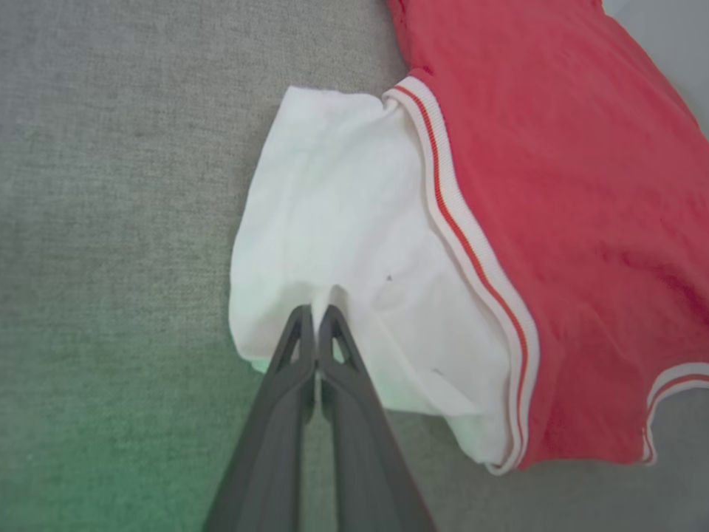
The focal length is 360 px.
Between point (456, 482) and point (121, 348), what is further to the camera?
point (456, 482)

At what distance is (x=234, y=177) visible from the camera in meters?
0.122

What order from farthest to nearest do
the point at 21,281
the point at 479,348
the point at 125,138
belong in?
the point at 479,348 → the point at 125,138 → the point at 21,281

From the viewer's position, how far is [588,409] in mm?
156

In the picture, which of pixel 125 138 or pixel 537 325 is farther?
pixel 537 325

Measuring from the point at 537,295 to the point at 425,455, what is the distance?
79 millimetres

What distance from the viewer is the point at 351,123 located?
13.9 centimetres

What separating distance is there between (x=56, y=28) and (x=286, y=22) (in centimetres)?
8.8

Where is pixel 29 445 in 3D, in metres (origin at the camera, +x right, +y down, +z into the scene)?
(-0.082, 0.046, 0.083)

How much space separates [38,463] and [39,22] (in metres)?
0.142

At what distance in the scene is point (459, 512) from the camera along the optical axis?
0.129 metres

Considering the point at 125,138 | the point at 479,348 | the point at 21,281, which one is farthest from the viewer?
the point at 479,348

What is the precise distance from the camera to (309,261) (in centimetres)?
11.6

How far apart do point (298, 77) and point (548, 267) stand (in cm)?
13.7

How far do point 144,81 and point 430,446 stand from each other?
16.2 centimetres

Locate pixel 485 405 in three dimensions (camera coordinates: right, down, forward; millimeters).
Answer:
(46, 49, 133)

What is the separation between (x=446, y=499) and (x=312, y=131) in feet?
0.450

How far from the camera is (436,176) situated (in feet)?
0.499

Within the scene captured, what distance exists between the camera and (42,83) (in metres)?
0.105

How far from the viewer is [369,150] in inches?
5.56

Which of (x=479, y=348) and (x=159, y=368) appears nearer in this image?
(x=159, y=368)

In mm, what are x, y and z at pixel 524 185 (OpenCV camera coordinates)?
(80, -39, 179)

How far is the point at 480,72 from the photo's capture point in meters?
0.185
